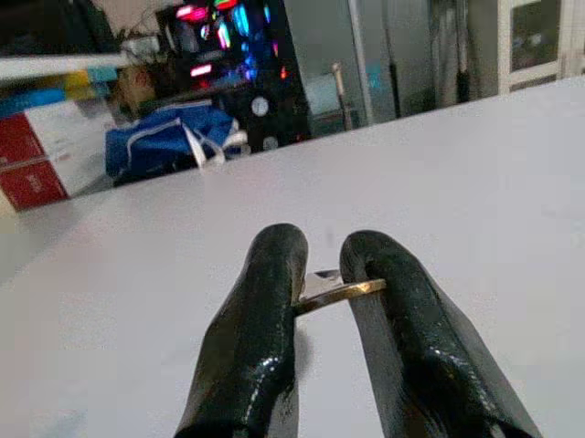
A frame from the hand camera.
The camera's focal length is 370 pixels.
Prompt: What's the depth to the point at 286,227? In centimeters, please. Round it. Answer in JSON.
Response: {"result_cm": 10}

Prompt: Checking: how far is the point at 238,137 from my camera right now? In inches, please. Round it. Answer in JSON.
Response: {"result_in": 34}

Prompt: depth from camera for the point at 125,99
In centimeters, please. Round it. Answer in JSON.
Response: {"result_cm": 114}

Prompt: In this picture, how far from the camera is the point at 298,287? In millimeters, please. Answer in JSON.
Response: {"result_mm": 79}

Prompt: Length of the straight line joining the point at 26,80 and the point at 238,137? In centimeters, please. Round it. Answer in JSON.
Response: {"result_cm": 50}

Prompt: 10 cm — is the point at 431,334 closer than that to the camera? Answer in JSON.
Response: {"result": true}

